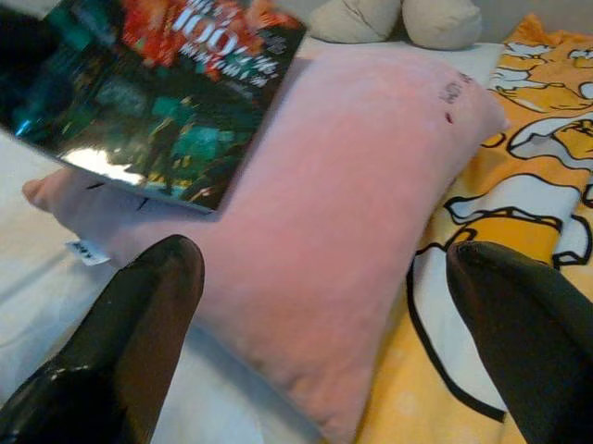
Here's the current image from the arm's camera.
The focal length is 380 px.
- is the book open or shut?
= shut
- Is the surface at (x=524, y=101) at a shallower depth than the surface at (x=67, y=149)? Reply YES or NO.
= NO
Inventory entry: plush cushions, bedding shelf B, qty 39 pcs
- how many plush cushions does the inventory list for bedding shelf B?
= The inventory lists 39 plush cushions on bedding shelf B.
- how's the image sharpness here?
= a bit soft and grainy
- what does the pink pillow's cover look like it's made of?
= soft plush fabric
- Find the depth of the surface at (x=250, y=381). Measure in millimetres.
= 234
